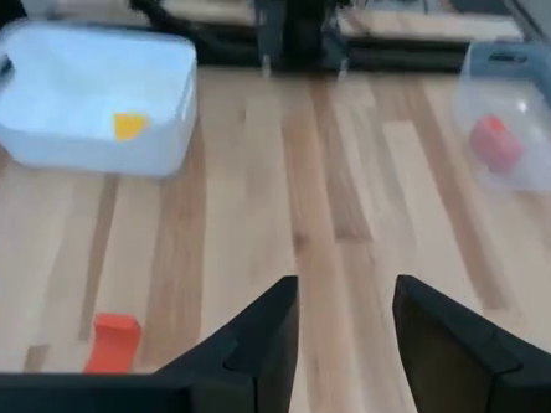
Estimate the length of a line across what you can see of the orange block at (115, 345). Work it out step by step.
Actual span: about 3.4 cm
Endpoints: (92, 340), (137, 350)
Apparent span = sqrt((137 - 92)^2 + (350 - 340)^2) = 46 px
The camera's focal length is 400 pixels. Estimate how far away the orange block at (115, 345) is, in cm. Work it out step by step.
Depth = focal length * actual span / apparent span = 400 * 3.4 / 46 = 29.6 cm
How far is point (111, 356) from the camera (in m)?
0.308
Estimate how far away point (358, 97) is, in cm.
55.3
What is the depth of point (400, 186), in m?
0.466
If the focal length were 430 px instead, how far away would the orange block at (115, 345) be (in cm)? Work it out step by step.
Depth = focal length * actual span / apparent span = 430 * 3.4 / 46 = 31.8 cm
